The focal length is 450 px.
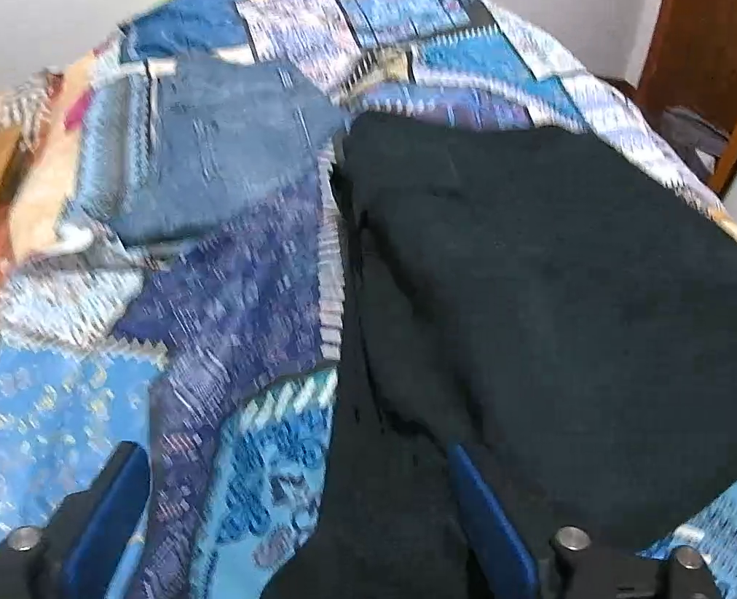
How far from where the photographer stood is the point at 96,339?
274 millimetres

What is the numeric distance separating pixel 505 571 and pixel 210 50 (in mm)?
690

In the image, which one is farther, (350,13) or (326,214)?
(350,13)

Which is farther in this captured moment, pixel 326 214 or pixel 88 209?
pixel 88 209

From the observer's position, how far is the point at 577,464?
0.113 m

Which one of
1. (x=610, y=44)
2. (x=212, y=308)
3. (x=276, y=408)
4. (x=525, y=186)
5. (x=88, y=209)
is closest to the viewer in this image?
(x=276, y=408)

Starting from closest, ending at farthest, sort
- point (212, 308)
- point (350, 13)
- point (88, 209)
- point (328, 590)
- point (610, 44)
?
point (328, 590) → point (212, 308) → point (88, 209) → point (350, 13) → point (610, 44)

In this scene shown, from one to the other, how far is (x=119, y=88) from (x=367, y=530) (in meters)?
0.594

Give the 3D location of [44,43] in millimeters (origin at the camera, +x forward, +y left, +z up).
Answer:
(1018, 1023, 894)

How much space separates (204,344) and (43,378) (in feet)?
0.439

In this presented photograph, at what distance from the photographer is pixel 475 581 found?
9.7cm

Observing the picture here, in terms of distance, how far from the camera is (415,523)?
112 mm

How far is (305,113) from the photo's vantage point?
47.1 centimetres

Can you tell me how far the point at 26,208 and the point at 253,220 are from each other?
0.840 feet

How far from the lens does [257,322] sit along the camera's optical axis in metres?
0.242

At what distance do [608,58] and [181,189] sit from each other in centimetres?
243.2

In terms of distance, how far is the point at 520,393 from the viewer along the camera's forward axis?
12.5 centimetres

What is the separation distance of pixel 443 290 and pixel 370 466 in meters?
0.061

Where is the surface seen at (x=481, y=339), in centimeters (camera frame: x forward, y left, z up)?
(13.6, -3.5, -1.2)

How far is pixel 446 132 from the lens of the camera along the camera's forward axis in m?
0.227

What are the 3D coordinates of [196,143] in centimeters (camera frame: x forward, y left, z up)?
(43.2, 17.7, 17.0)

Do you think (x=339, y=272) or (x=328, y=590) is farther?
(x=339, y=272)

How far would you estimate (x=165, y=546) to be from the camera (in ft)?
0.541
